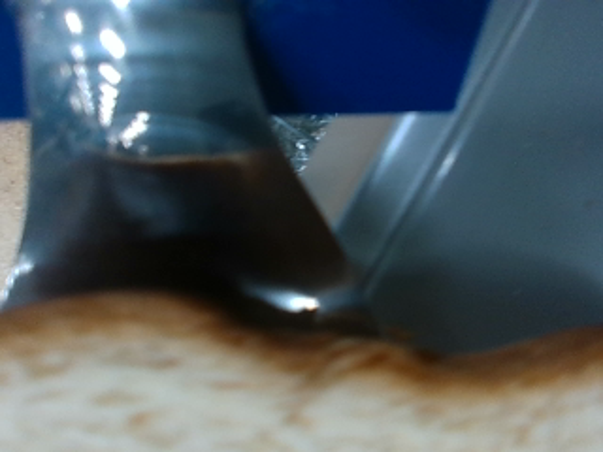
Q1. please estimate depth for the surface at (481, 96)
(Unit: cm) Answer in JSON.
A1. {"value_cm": 9.8}

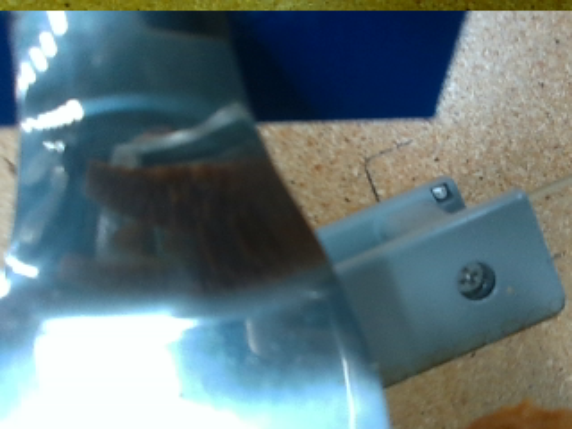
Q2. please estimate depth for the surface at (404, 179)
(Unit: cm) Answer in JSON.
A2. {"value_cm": 16.1}

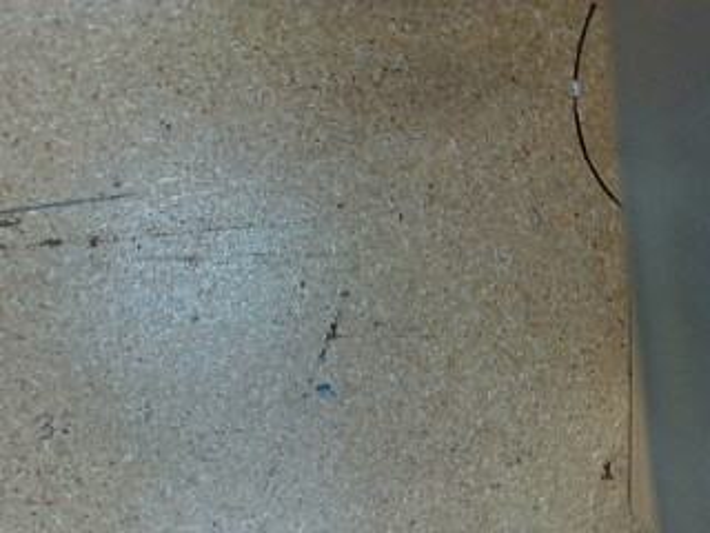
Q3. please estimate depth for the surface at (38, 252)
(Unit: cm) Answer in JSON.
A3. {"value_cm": 22.0}

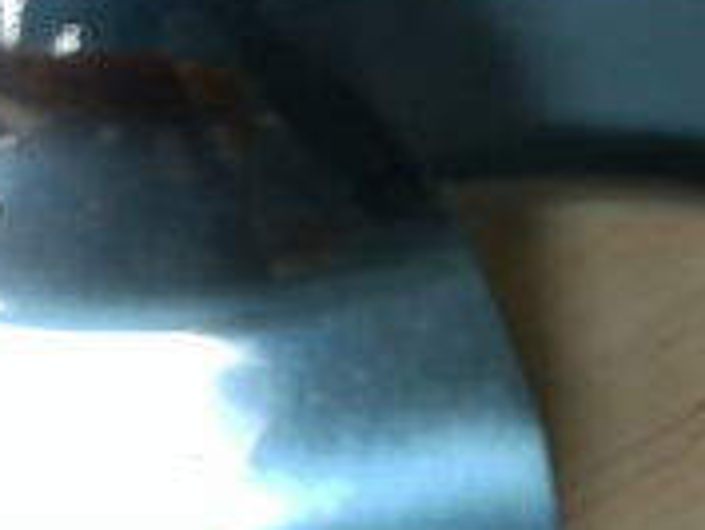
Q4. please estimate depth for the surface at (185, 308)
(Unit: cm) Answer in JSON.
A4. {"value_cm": 8.1}

